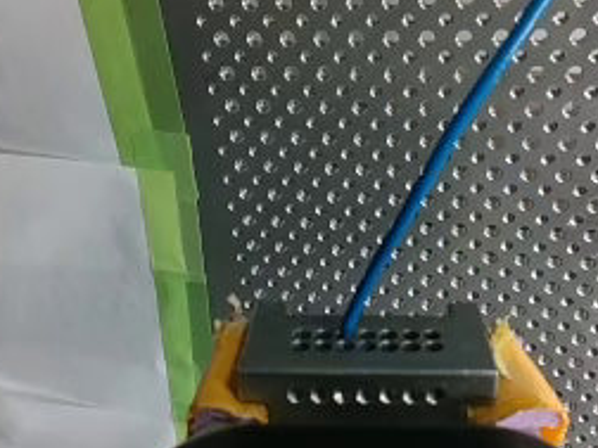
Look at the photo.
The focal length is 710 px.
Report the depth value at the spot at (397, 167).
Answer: The spot at (397, 167) is at a depth of 17.4 inches.
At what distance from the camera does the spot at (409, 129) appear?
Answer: The depth of the spot at (409, 129) is 16.7 inches.
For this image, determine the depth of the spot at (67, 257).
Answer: The spot at (67, 257) is at a depth of 21.7 inches.
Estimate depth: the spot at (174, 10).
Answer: The depth at the spot at (174, 10) is 16.7 inches.
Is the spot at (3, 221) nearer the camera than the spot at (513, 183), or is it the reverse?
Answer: In this photo, of the spot at (3, 221) and the spot at (513, 183), the one closer to the camera is the spot at (513, 183).
